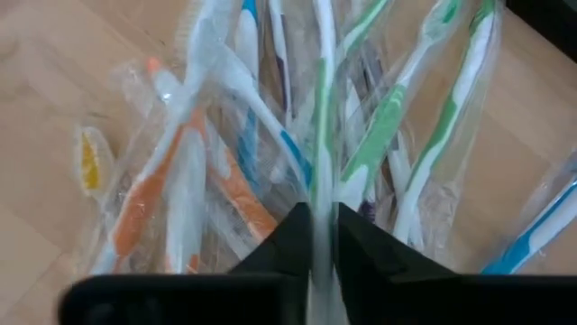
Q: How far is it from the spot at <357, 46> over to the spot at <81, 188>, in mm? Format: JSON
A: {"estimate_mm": 149}
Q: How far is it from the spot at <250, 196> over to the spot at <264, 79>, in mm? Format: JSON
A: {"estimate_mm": 58}
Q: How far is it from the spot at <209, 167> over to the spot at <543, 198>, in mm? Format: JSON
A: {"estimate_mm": 169}
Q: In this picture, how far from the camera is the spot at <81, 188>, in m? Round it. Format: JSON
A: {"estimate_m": 0.13}
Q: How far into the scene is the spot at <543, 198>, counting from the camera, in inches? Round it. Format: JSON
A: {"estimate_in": 6}
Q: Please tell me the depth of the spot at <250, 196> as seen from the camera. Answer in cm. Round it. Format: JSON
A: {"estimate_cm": 13}
